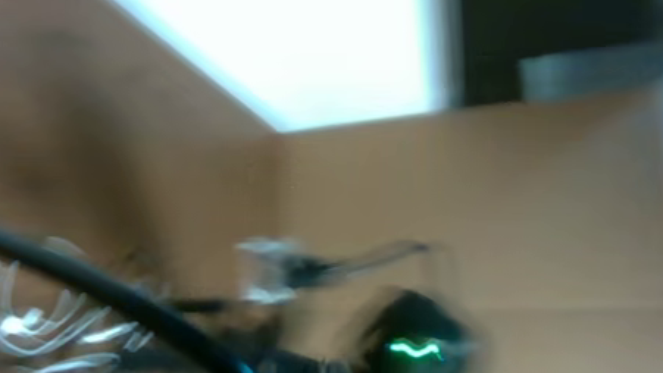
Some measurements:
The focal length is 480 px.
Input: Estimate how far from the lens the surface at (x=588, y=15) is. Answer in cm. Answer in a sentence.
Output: It's roughly 79.7 cm from the lens.
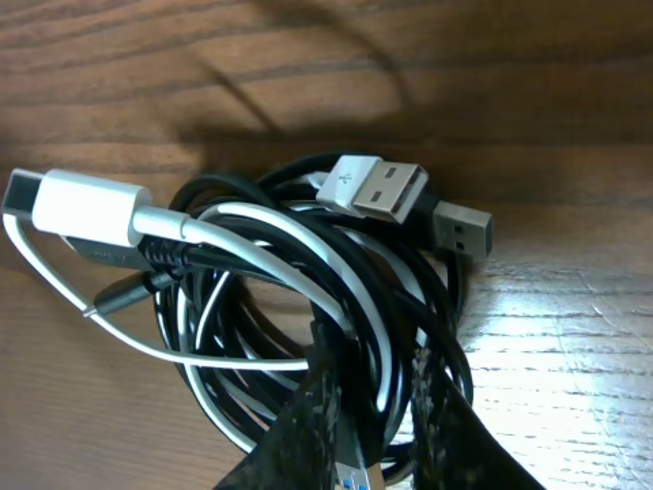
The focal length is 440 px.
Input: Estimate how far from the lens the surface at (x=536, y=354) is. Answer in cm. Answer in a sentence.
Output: It's roughly 11.4 cm from the lens.
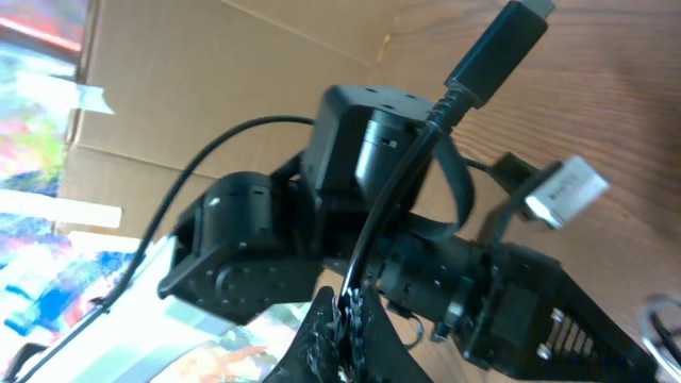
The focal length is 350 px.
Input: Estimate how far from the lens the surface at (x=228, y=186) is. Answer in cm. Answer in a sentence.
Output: It's roughly 21.4 cm from the lens.
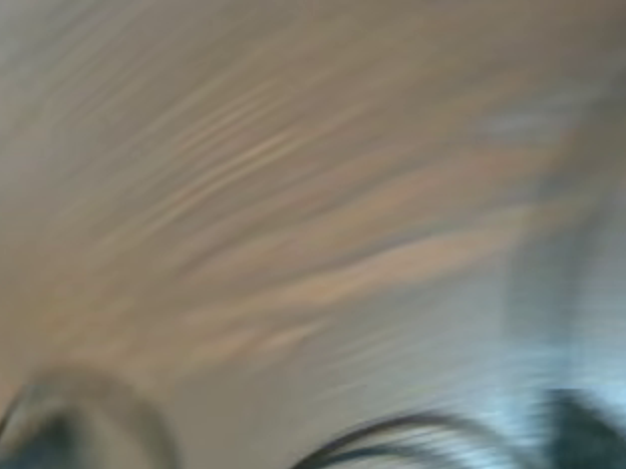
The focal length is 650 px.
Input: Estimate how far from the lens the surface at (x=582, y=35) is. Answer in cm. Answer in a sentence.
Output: It's roughly 22.9 cm from the lens.
